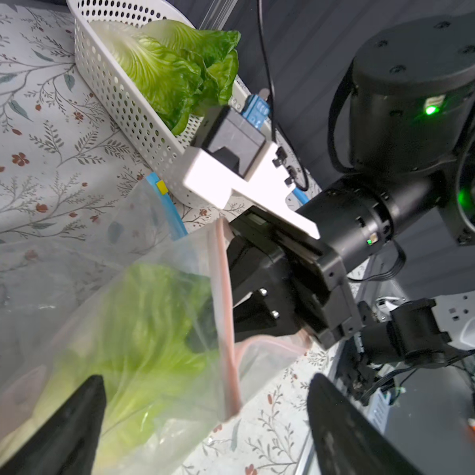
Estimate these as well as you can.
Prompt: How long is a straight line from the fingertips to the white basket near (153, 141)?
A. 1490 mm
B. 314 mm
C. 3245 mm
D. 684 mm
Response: B

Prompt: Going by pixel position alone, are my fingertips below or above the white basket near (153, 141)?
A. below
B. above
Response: A

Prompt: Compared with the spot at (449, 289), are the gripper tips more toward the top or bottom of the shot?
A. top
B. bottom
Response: B

